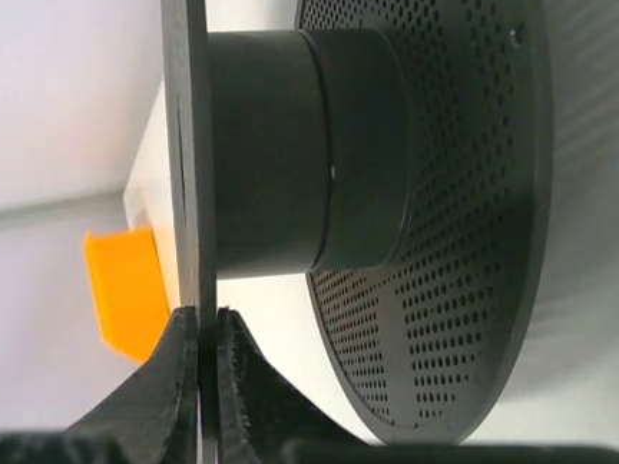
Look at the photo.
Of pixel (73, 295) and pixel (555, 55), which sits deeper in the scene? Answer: That would be pixel (73, 295).
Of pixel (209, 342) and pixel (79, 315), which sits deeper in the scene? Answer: That would be pixel (79, 315).
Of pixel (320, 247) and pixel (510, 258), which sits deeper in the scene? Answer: That would be pixel (320, 247).
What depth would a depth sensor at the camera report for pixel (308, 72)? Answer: 19.8 cm.
